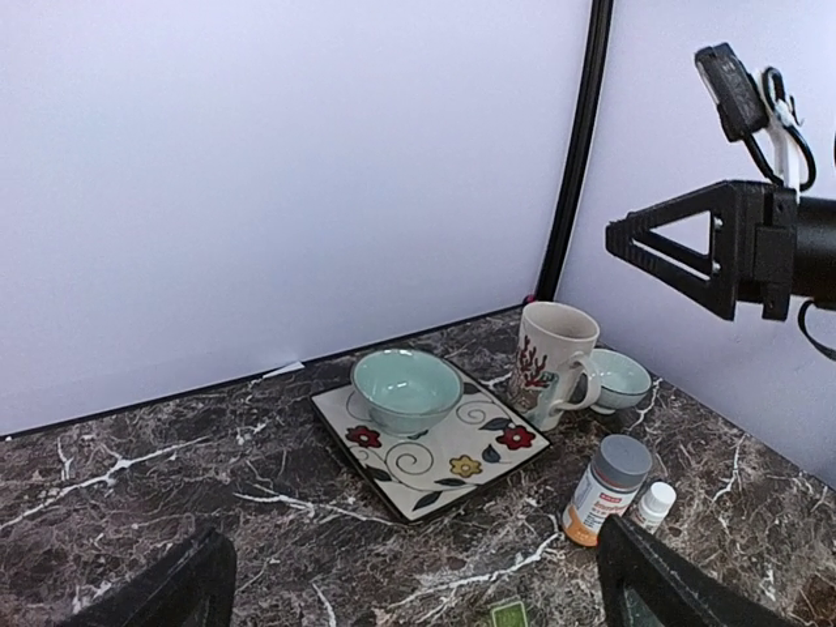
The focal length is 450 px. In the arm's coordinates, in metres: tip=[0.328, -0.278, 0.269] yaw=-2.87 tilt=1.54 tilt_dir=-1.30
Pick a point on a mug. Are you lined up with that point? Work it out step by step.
Mug: at (538, 397)
Spot straight below the gripper: below the picture
Gap right in the picture ≈ 0.173 m
Gap up in the picture ≈ 0.348 m
Picture right, in the arm's axes = (cos(yaw), sin(yaw)) = (cos(-2.87), sin(-2.87)) = (-0.963, -0.268)
Picture up, in the arm's axes = (-sin(yaw), cos(yaw)) = (0.268, -0.963)
Move = gap right * picture right + gap up * picture up = 0.173 * (-0.963, -0.268) + 0.348 * (0.268, -0.963) = (-0.073, -0.381) m
Goal = tip + move = (0.328, -0.278) + (-0.073, -0.381) = (0.255, -0.659) m
Length of the move = sqrt((-0.073)^2 + (-0.381)^2) = 0.388 m
Lined up (within 0.02 m)? 0.388 >= 0.02, so no
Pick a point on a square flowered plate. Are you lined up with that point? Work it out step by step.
Square flowered plate: at (422, 473)
Spot straight below the gripper: below the picture
Gap right in the picture ≈ 0.041 m
Gap up in the picture ≈ 0.263 m
Picture right, in the arm's axes = (cos(yaw), sin(yaw)) = (cos(-2.87), sin(-2.87)) = (-0.963, -0.268)
Picture up, in the arm's axes = (-sin(yaw), cos(yaw)) = (0.268, -0.963)
Move = gap right * picture right + gap up * picture up = 0.041 * (-0.963, -0.268) + 0.263 * (0.268, -0.963) = (0.031, -0.264) m
Goal = tip + move = (0.328, -0.278) + (0.031, -0.264) = (0.359, -0.542) m
Length of the move = sqrt(0.031^2 + (-0.264)^2) = 0.266 m
Lined up (within 0.02 m)? 0.266 >= 0.02, so no
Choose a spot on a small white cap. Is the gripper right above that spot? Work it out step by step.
Small white cap: at (660, 497)
Spot straight below the gripper: below the picture
Gap right in the picture ≈ 0.265 m
Gap up in the picture ≈ 0.190 m
Picture right, in the arm's axes = (cos(yaw), sin(yaw)) = (cos(-2.87), sin(-2.87)) = (-0.963, -0.268)
Picture up, in the arm's axes = (-sin(yaw), cos(yaw)) = (0.268, -0.963)
Move = gap right * picture right + gap up * picture up = 0.265 * (-0.963, -0.268) + 0.190 * (0.268, -0.963) = (-0.204, -0.254) m
Goal = tip + move = (0.328, -0.278) + (-0.204, -0.254) = (0.124, -0.532) m
Length of the move = sqrt((-0.204)^2 + (-0.254)^2) = 0.326 m
Lined up (within 0.02 m)? 0.326 >= 0.02, so no
